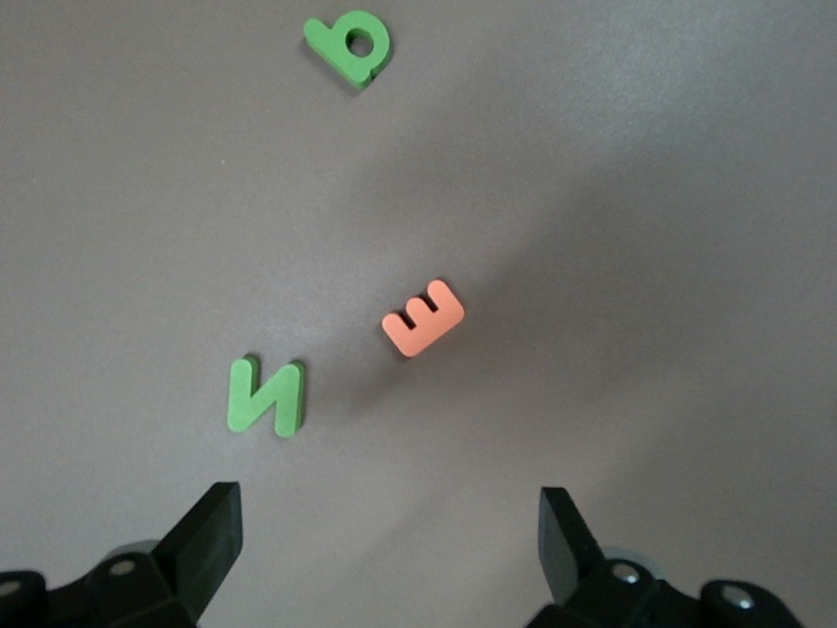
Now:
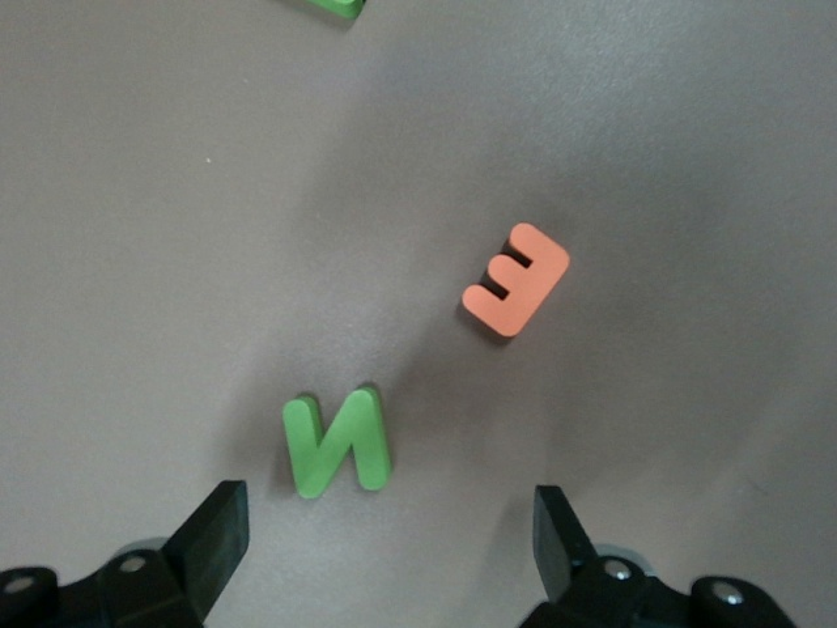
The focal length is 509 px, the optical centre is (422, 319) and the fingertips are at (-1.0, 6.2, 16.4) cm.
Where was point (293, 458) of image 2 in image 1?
[231, 399]
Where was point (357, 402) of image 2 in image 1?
[288, 372]
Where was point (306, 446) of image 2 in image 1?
[242, 394]
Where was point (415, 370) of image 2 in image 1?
[336, 361]
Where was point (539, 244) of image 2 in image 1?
[446, 297]
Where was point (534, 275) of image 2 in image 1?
[437, 318]
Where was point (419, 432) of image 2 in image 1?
[327, 405]
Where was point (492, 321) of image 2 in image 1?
[399, 342]
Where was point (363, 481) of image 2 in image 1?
[277, 429]
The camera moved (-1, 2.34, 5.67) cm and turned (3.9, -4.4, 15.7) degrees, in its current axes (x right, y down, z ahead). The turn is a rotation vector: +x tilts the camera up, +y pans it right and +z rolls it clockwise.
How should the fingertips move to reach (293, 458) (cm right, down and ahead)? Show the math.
In image 1: (231, 399)
Lens distortion: small
Corrected for the turn = (231, 399) rotated by (-3.9, 4.4, -15.7) degrees = (304, 476)
Disparity in y = 476 − 458 = 18 px
Pixels from centre = 476 − 319 = 157 px
Depth = (focal length × move down − pixels from centre × move ahead) / disparity = (509 × 2.34 − 157 × 5.67) / 18 = (1191.06 − 890.19) / 18 = 300.87 / 18 = 16.7 cm
Right of the camera = (x − centre x) × depth / focal length = (293 − 422) × 16.7 / 509 = -4.2 cm
Down from the camera = (y − centre y) × depth / focal length = (458 − 319) × 16.7 / 509 = 4.6 cm
Offset = (right, down, depth) − fingertips = (-4.2, 4.6, 16.7) − (-1.0, 6.2, 16.4) = (-3.2, -1.6, 0.3) cm
Between the fingers? maybe
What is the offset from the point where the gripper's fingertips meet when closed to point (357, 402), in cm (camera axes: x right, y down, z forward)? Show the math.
In image 1: (288, 372)
Lens distortion: small
Corrected for the turn = (288, 372) rotated by (-3.9, 4.4, -15.7) degrees = (351, 435)
Disparity in y = 435 − 402 = 33 px
Pixels from centre = 435 − 319 = 116 px
Depth = (focal length × move down − pixels from centre × move ahead) / disparity = (509 × 2.34 − 116 × 5.67) / 33 = (1191.06 − 657.72) / 33 = 533.34 / 33 = 16.2 cm
Right of the camera = (x − centre x) × depth / focal length = (357 − 422) × 16.2 / 509 = -2.1 cm
Down from the camera = (y − centre y) × depth / focal length = (402 − 319) × 16.2 / 509 = 2.6 cm
Offset = (right, down, depth) − fingertips = (-2.1, 2.6, 16.2) − (-1.0, 6.2, 16.4) = (-1.1, -3.6, -0.2) cm
Between the fingers? no
